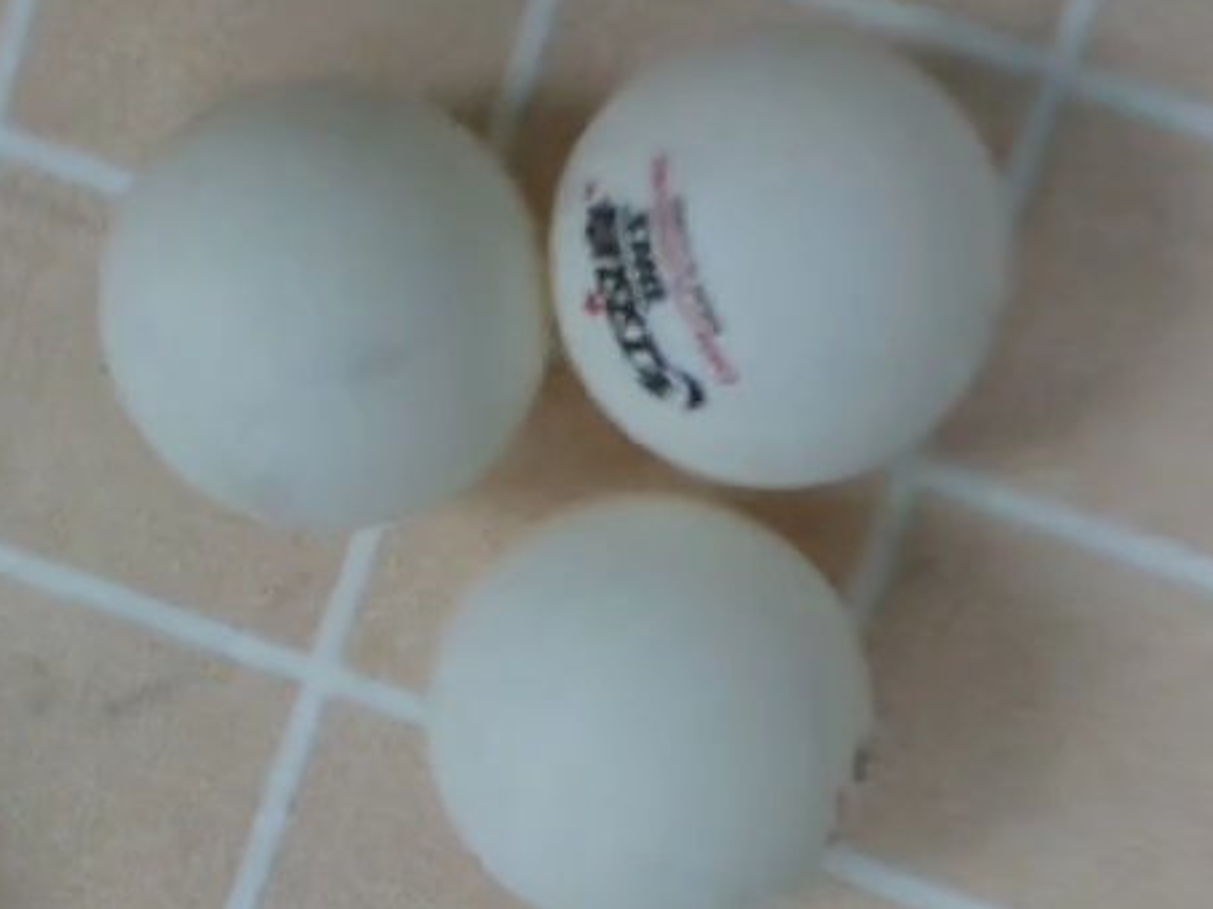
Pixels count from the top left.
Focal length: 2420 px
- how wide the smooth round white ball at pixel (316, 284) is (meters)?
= 0.038
